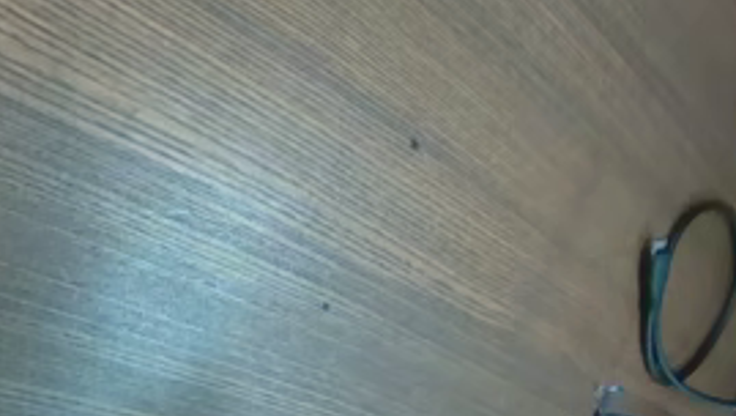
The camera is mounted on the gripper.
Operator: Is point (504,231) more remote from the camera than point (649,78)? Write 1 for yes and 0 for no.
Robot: 0
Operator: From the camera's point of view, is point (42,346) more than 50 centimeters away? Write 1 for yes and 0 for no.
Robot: 0
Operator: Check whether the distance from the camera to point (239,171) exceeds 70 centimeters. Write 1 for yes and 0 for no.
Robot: 0
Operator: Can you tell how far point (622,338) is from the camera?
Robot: 55.1 centimeters
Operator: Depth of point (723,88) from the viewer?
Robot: 57.6 centimeters
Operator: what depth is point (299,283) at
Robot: 34.5 centimeters
